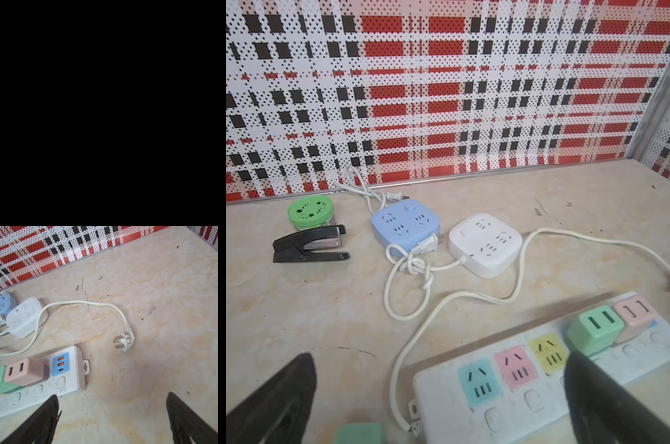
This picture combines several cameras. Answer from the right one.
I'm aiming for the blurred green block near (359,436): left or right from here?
left
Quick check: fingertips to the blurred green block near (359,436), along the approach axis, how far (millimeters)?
about 59mm
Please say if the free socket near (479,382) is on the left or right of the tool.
right
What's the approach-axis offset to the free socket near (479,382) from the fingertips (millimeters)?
about 97mm
